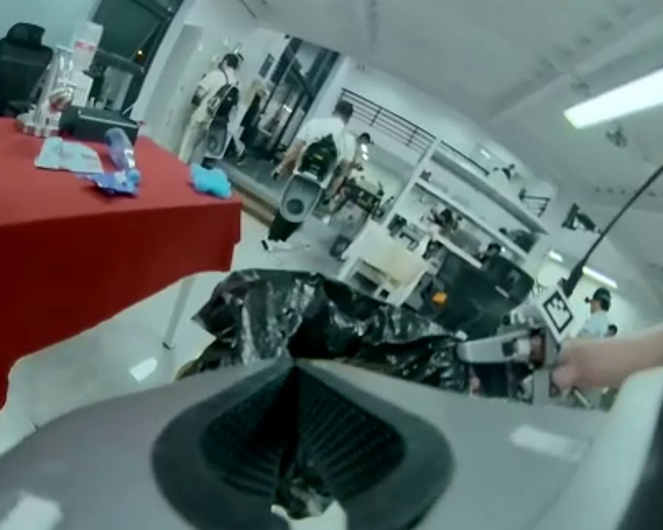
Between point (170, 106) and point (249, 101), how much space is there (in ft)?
5.958

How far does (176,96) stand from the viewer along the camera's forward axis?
2207 millimetres

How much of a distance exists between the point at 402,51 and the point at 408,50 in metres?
0.154

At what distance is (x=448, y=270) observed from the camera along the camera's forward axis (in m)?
2.847

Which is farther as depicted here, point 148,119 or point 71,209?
point 148,119

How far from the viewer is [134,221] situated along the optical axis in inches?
15.96

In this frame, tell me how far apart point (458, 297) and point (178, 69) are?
3.652m

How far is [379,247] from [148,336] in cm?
187.4

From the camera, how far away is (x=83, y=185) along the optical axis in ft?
1.099

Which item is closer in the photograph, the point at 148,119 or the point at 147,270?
the point at 147,270

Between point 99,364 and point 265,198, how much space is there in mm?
3112

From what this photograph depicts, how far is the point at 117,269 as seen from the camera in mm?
422

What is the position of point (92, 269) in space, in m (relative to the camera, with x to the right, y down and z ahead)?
(-0.464, 0.019, 0.356)

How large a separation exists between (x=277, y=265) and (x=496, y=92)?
3.456 m

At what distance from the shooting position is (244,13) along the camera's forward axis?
8.416 ft

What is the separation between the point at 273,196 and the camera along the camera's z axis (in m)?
3.574

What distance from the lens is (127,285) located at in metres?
0.477

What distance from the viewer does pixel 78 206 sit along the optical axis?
0.290 metres

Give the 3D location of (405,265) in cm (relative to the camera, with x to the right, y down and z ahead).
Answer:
(66.7, 1.2, 224.1)

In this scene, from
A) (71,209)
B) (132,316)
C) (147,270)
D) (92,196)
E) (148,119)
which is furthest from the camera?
(148,119)

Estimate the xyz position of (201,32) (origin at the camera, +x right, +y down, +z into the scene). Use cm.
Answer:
(-141.5, -272.3, 190.7)

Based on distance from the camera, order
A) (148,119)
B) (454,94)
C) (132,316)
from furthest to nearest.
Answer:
(454,94) > (148,119) > (132,316)

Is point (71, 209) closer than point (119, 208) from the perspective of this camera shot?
Yes
